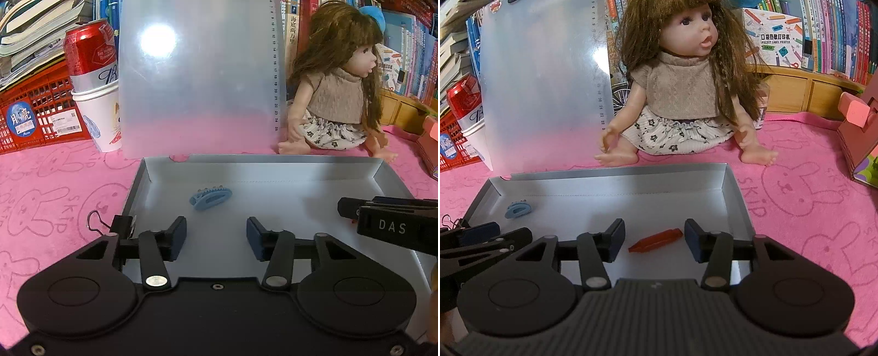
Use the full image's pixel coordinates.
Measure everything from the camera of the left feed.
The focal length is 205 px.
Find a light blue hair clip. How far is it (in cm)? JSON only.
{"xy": [210, 198], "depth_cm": 18.2}
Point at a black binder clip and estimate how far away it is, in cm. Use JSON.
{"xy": [123, 223], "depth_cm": 13.3}
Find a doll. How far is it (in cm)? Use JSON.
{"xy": [337, 90], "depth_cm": 23.8}
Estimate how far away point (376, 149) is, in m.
0.25
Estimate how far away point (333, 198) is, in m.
0.19
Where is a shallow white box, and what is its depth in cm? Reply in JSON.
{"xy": [263, 160], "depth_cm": 20.1}
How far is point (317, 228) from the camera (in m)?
0.17
